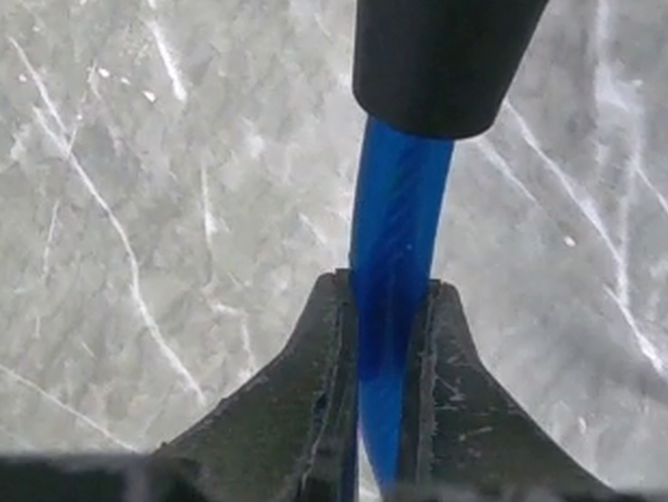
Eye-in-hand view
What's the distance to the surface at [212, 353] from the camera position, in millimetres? It's roughly 323 mm from the lens.
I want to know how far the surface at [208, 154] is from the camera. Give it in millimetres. Approximately 298 mm.
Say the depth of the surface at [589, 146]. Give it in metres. About 0.268 m from the camera.
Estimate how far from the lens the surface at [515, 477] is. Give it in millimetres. The depth is 77 mm.
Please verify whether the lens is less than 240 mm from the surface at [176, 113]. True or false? false
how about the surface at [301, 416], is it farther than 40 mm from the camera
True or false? true
